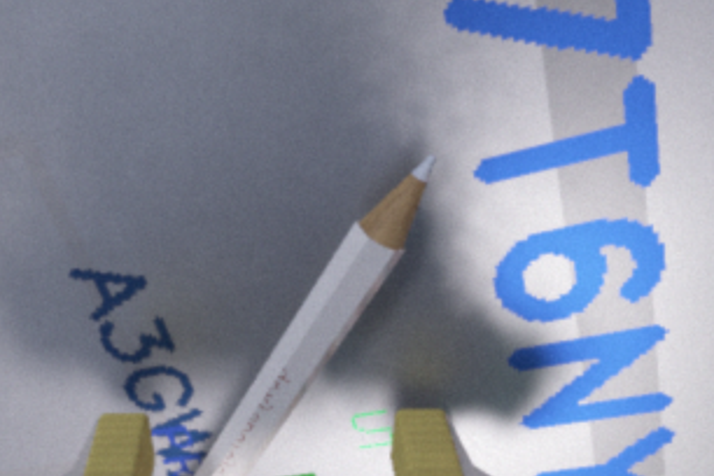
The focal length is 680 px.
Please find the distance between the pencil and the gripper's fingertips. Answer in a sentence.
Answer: Distance from the claw tips to the pencil is estimated at 1.9 cm.
